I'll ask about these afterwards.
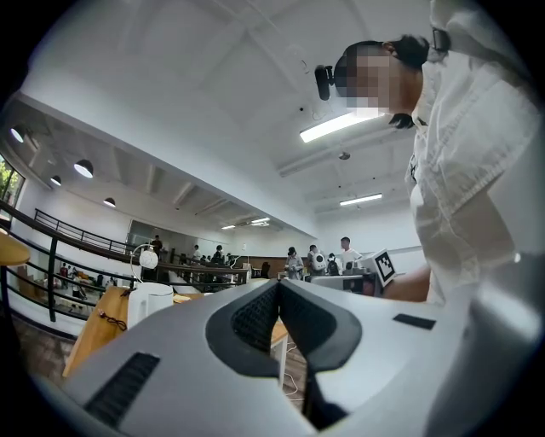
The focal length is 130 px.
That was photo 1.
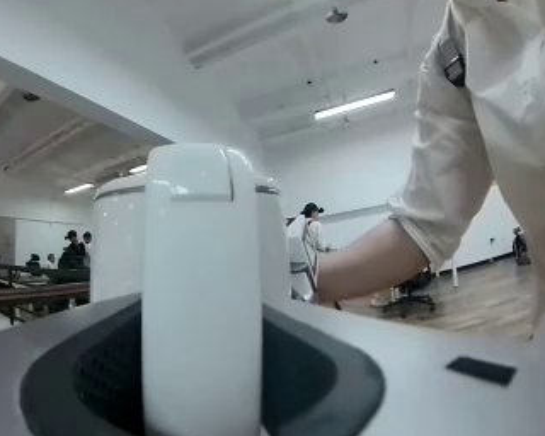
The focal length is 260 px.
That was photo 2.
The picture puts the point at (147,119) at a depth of 1.82 m.
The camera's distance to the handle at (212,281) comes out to 0.08 m.
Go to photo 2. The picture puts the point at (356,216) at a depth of 5.04 m.
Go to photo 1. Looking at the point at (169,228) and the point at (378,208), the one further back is the point at (169,228).
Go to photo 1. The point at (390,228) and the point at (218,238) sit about 7.44 m from each other.
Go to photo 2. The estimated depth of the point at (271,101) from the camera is 4.12 m.
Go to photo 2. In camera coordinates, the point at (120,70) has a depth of 1.55 m.
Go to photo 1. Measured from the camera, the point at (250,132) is 2.45 m away.
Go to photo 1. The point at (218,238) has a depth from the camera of 6.25 m.
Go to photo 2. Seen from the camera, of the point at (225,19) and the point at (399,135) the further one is the point at (399,135).
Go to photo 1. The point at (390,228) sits 3.57 m from the camera.
